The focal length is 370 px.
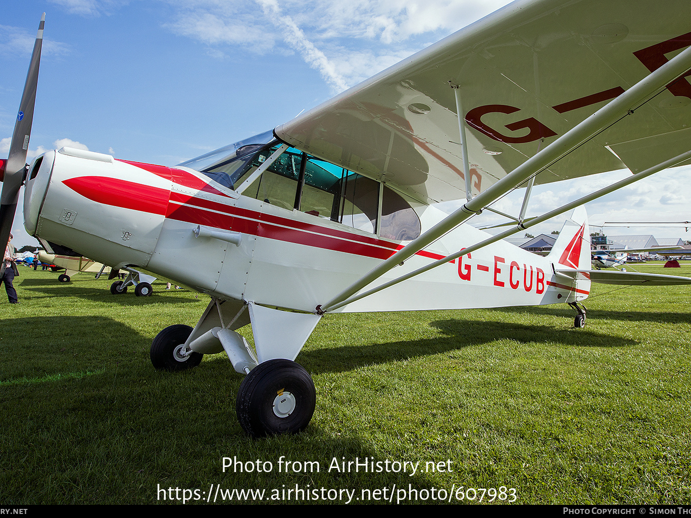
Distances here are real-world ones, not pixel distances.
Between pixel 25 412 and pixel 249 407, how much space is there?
74.3 inches

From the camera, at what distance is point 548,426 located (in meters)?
2.76

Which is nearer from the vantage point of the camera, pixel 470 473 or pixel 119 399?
pixel 470 473

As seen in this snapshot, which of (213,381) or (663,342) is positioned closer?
(213,381)

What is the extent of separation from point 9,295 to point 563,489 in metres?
11.9

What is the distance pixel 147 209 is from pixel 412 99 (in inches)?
83.1

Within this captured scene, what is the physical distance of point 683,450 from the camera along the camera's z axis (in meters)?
2.44

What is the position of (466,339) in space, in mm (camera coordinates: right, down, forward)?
(1931, 1282, 5982)

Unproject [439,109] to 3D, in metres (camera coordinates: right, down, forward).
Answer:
(0.73, -1.16, 2.91)

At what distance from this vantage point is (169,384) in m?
3.46

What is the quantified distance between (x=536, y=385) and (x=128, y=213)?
3873mm

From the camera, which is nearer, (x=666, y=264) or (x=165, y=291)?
(x=165, y=291)

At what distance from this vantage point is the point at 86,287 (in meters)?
13.8

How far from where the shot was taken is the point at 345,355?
16.1 ft

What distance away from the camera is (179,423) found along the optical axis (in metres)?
2.69

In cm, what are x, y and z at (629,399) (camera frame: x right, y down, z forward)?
(247, 122, 330)

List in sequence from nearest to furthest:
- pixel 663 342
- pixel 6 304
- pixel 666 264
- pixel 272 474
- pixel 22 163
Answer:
pixel 272 474, pixel 22 163, pixel 663 342, pixel 6 304, pixel 666 264

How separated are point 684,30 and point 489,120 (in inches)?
47.7

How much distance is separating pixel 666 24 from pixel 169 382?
4473mm

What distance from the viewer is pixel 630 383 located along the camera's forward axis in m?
3.71

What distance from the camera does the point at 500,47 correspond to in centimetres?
229

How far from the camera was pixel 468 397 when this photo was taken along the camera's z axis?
11.0ft

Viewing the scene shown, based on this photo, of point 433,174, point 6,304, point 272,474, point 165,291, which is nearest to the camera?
point 272,474
